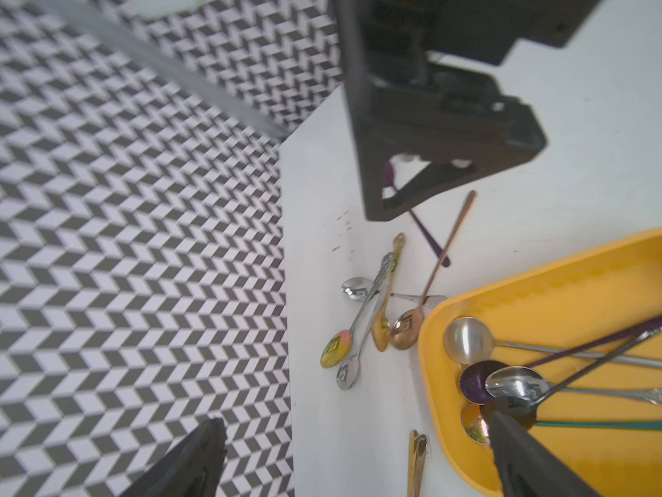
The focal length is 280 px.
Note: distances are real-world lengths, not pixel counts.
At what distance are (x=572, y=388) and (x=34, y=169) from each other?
661 mm

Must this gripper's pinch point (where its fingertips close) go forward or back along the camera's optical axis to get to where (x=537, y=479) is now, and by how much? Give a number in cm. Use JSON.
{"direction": "back", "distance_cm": 3.4}

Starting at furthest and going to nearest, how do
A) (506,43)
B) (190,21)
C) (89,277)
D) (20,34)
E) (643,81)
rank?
(190,21)
(20,34)
(89,277)
(643,81)
(506,43)

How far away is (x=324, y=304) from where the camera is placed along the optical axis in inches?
19.36

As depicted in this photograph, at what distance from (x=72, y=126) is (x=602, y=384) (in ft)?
2.31

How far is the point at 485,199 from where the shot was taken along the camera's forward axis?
1.074 ft

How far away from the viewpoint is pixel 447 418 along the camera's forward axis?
0.858 feet

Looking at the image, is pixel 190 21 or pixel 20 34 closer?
pixel 20 34

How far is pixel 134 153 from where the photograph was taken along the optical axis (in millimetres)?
477

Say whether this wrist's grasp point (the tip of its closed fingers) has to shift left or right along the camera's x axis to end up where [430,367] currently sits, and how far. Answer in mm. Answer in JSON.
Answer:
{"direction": "right", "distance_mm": 101}

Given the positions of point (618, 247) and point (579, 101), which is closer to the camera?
point (618, 247)

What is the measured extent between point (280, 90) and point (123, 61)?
29.2 centimetres

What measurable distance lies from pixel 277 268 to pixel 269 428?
0.29m

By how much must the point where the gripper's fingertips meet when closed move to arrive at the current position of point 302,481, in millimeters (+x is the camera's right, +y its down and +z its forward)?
(-52, 321, 367)

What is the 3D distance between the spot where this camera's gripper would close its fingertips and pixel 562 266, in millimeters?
222

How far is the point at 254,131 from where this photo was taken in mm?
674

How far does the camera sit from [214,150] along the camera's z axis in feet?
1.92

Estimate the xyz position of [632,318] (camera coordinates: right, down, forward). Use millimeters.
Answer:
(253, 55, 222)

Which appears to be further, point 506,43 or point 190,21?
point 190,21

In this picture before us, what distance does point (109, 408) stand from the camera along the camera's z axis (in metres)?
0.36

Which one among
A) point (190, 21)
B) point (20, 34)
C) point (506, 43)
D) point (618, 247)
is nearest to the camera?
point (506, 43)

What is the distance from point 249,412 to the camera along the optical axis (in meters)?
0.47

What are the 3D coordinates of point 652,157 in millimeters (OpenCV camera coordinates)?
(282, -76, 240)

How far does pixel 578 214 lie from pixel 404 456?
0.33 metres

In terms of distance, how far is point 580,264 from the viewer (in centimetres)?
21.6

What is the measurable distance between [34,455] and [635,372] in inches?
23.52

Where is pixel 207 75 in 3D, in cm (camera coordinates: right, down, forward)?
(-26.2, -34.3, 61.8)
